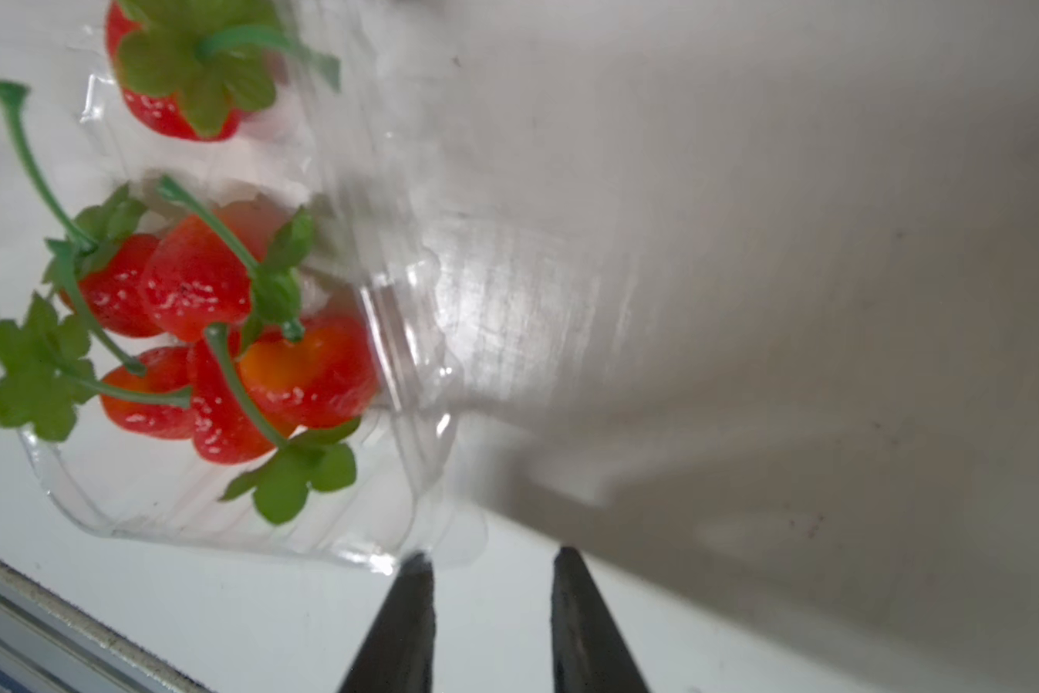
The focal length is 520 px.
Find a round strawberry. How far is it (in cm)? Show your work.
Pixel: (313, 380)
Opposite edges: (247, 392), (373, 359)
Size in the image = √((373 - 247)² + (392 - 359)²) = 130 px
Physical size ≈ 2.3 cm
Depth = focal length × physical size / size in the image = 520 × 2.3 / 130 = 9.2 cm
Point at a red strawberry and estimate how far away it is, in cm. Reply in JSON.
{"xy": [164, 422], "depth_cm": 11.1}
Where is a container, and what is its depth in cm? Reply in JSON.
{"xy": [5, 8], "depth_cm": 11.0}
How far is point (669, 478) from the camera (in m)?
0.094
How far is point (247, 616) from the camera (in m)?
0.150
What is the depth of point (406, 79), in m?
0.087
